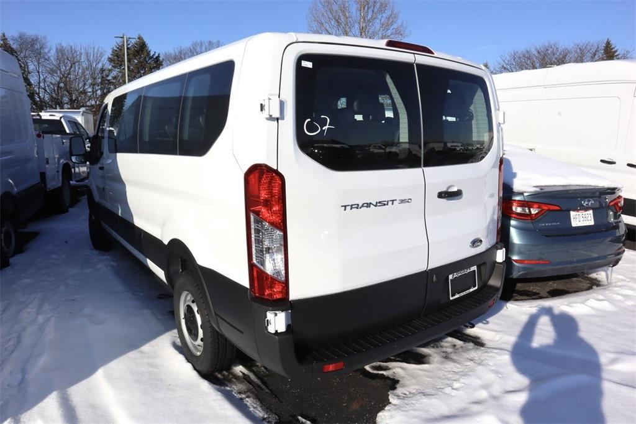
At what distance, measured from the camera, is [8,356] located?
3.40 m

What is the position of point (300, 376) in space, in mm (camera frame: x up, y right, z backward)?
(-868, -90, -2375)

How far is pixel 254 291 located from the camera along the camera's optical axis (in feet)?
7.82

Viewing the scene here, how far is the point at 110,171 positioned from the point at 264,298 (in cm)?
344

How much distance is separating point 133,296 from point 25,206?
326 centimetres

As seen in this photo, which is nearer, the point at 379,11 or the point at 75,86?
the point at 379,11

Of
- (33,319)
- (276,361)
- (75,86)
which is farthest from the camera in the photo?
(75,86)

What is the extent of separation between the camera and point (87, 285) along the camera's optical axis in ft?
16.1

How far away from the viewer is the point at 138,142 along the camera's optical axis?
404 cm

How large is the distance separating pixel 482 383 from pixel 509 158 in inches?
128

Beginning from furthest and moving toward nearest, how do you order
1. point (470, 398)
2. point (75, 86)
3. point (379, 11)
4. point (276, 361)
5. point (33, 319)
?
point (75, 86) > point (379, 11) > point (33, 319) > point (470, 398) > point (276, 361)

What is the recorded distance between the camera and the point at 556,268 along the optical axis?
4297 millimetres

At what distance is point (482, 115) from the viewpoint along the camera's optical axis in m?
3.43

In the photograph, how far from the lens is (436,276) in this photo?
9.77 feet

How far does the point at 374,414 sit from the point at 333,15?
19.7 metres

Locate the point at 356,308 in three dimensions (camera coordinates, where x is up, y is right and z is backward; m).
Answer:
(-0.56, 0.22, -2.60)

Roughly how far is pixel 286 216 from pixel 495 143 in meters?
2.02

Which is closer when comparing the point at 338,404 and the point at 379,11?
the point at 338,404

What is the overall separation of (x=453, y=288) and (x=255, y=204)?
63.3 inches

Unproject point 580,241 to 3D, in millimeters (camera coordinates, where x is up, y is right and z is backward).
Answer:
(-283, 2519, -4316)

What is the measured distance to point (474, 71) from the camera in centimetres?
333

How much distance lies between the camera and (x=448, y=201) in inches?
117

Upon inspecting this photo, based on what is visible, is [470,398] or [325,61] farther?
[470,398]
